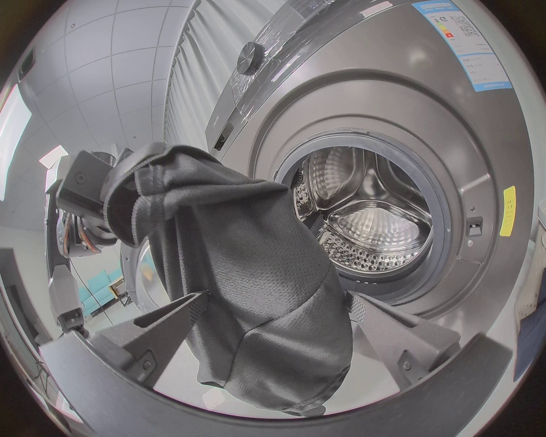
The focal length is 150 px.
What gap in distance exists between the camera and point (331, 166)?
486 mm

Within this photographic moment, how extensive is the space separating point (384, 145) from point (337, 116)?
7.0cm

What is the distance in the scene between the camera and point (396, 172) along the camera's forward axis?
1.079 feet

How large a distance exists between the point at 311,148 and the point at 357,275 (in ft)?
1.006

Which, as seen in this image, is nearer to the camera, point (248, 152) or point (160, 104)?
point (248, 152)

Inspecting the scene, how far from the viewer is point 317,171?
534 millimetres

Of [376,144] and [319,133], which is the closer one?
[376,144]

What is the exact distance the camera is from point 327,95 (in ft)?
0.483

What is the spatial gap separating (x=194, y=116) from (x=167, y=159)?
6.268 feet

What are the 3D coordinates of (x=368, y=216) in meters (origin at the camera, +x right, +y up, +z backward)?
(0.323, 0.008, -0.454)

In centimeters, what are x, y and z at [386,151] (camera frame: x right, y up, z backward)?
(12.5, 7.4, -13.1)

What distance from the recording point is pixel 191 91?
119.3cm

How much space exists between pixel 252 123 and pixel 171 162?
0.225 metres

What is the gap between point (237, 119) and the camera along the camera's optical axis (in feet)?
0.861

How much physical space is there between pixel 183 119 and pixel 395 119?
2.383 m

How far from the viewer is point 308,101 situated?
16.8 cm

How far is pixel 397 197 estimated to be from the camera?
360 millimetres

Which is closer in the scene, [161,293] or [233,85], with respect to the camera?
[233,85]

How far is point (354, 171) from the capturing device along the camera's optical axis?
1.381 feet

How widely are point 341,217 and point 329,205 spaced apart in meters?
0.066

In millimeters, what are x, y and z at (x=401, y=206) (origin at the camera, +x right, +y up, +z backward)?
(387, 35, -364)

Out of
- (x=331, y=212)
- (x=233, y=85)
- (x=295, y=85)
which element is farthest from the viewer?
(x=331, y=212)

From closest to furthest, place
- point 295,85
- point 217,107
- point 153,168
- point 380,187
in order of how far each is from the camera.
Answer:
point 153,168, point 295,85, point 217,107, point 380,187
